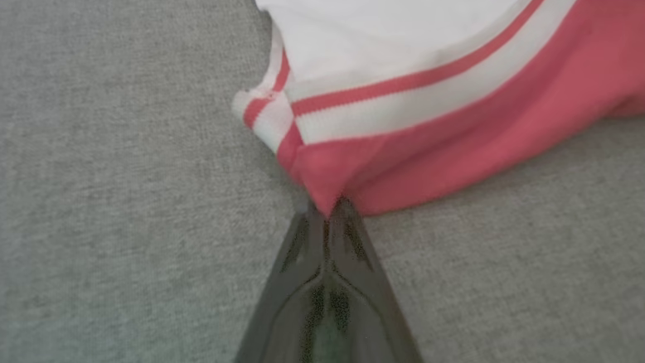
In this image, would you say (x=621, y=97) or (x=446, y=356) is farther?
(x=621, y=97)

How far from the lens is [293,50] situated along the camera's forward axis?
0.118 meters

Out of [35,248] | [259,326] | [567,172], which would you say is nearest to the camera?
[259,326]

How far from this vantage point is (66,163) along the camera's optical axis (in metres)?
0.106

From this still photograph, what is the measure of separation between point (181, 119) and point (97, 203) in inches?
1.28

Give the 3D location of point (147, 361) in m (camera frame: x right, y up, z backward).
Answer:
(-0.035, -0.037, -0.082)

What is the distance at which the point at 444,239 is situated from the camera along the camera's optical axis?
0.102 metres

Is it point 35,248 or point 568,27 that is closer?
point 35,248

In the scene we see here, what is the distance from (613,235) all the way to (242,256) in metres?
0.098

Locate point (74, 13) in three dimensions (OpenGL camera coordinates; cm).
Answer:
(-8.9, 6.1, -14.4)

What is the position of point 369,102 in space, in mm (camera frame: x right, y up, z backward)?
(11, 19, -96)

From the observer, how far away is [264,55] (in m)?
0.135

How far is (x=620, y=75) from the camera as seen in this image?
0.127 m

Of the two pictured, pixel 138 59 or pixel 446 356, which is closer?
pixel 446 356

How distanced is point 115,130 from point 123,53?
34 millimetres

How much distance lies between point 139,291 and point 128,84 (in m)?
0.067

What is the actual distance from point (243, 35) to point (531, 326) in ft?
0.406

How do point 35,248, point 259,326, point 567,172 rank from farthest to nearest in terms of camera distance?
1. point 567,172
2. point 35,248
3. point 259,326

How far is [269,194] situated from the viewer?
0.344 feet

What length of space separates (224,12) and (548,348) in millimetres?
146

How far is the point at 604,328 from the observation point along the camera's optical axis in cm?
9.3

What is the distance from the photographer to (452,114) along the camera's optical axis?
104 millimetres

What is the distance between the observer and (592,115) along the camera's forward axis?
0.120 metres
